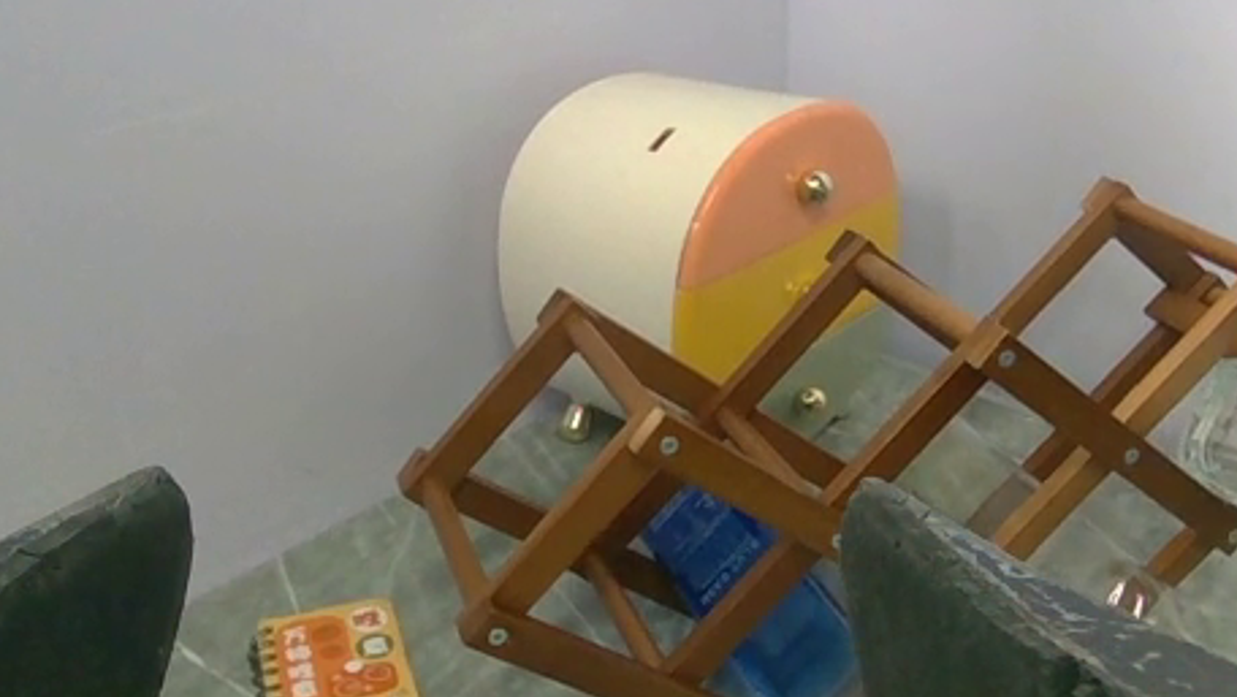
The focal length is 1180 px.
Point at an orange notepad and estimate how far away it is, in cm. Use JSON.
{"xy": [335, 665], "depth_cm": 66.6}
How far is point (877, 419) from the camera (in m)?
0.85
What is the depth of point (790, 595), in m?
0.55
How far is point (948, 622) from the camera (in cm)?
10.9
